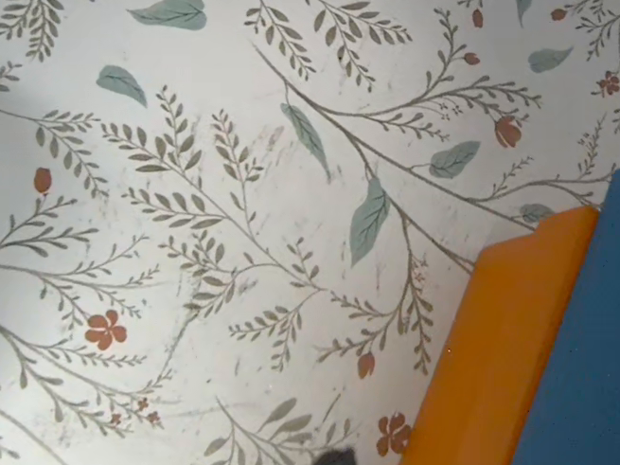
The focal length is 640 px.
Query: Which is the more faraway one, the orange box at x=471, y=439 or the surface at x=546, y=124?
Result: That's the surface at x=546, y=124.
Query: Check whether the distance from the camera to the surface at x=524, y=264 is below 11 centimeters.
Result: no
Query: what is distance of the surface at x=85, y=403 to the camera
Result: I'd say 29.9 centimeters.
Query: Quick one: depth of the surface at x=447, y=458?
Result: Around 24.1 centimeters.
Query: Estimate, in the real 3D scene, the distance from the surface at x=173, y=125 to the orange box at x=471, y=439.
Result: Around 18.4 centimeters, point to point.
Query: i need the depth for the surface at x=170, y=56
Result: Maybe 31.6 centimeters.
